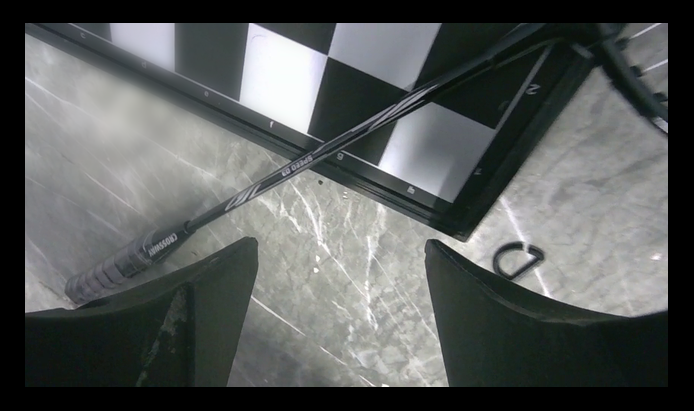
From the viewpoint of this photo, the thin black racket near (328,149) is 15.0 cm away.
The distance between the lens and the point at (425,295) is 20.3 cm.
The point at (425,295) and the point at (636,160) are 12.4 cm apart.
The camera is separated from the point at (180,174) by 21.8 cm.
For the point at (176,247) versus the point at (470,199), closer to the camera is the point at (470,199).
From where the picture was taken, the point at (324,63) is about 13.1 cm away.
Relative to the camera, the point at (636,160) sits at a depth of 13.2 cm.
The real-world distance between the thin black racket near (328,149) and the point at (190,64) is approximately 7.5 cm.
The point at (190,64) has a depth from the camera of 15.0 cm.
